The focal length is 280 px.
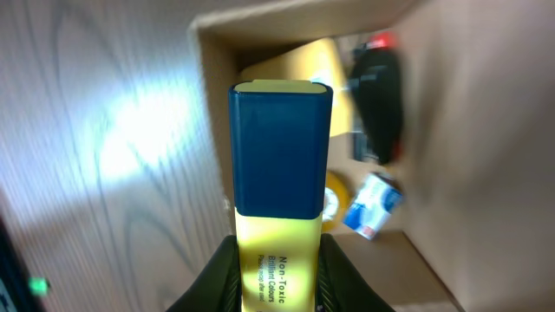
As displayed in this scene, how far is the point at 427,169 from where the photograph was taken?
0.628 feet

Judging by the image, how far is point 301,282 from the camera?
0.079 m

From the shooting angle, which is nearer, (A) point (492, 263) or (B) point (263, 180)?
(B) point (263, 180)

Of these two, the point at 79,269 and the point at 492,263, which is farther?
the point at 79,269

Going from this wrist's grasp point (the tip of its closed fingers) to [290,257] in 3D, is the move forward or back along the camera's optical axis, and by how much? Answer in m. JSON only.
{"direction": "back", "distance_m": 0.017}

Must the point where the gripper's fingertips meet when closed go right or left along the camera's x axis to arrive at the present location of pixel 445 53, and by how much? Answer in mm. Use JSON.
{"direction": "right", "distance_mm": 91}

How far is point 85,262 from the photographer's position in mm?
311

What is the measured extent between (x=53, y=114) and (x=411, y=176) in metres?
0.340

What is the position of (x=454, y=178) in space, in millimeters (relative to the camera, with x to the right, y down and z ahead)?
(102, 13, 158)

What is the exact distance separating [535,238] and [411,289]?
0.077m

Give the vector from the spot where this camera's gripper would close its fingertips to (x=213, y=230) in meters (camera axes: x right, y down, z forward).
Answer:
(-0.062, 0.042, 0.192)

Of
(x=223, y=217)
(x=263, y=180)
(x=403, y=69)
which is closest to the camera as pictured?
(x=263, y=180)

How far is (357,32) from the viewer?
8.89 inches

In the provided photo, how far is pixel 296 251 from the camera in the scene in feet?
0.252

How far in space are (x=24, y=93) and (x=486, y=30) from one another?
1.252 ft

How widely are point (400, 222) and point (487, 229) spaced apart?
104 mm

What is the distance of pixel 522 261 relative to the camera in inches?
6.46

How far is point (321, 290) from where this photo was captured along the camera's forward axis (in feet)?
0.204

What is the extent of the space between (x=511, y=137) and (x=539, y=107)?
20 mm

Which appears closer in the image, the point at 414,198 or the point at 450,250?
the point at 450,250

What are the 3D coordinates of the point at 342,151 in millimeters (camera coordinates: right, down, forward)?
(60, -3, 253)

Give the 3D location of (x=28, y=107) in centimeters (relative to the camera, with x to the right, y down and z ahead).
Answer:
(-24.8, -4.8, 28.0)

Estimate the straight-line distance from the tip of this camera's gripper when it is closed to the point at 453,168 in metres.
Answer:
0.123

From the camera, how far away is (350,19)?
18.5 cm

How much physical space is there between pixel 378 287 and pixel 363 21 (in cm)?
18.6

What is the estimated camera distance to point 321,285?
0.064 m

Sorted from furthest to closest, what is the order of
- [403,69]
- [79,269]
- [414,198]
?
[79,269], [414,198], [403,69]
